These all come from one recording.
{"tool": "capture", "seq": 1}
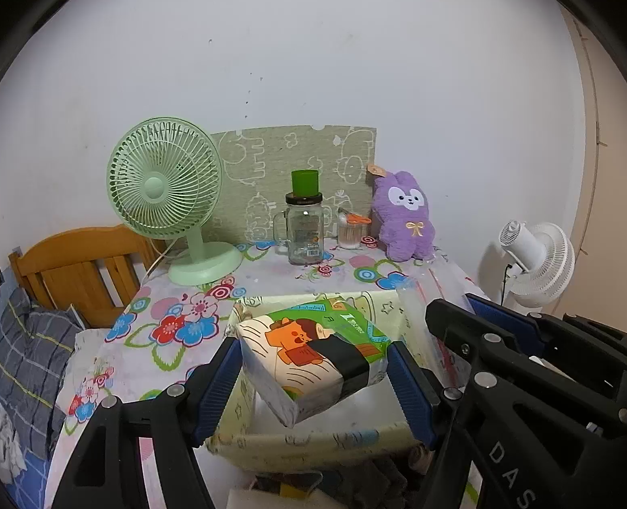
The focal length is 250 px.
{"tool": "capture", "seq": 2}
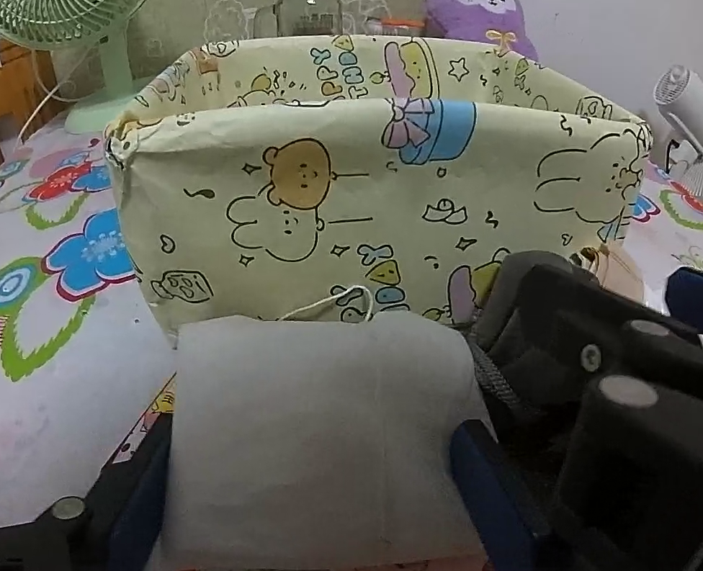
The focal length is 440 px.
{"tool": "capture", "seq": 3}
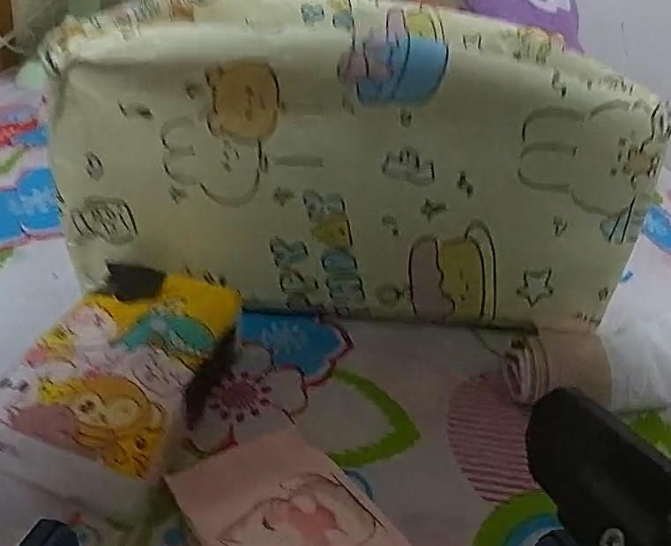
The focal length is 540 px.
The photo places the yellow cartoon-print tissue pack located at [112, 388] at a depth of 5 inches.
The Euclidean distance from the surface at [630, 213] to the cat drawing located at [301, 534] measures 6 inches.
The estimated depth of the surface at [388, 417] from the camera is 6 inches.
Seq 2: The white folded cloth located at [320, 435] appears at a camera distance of 4 inches.
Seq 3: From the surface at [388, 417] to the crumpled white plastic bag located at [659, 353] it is 4 inches.
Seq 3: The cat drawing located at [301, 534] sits 4 inches from the camera.
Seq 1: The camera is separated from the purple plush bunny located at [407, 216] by 20 inches.
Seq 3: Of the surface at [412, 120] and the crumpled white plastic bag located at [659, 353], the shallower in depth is the surface at [412, 120].
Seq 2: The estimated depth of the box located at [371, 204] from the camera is 5 inches.
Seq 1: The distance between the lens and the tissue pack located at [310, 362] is 4 inches.
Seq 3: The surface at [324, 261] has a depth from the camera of 7 inches.
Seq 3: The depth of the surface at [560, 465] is 3 inches.
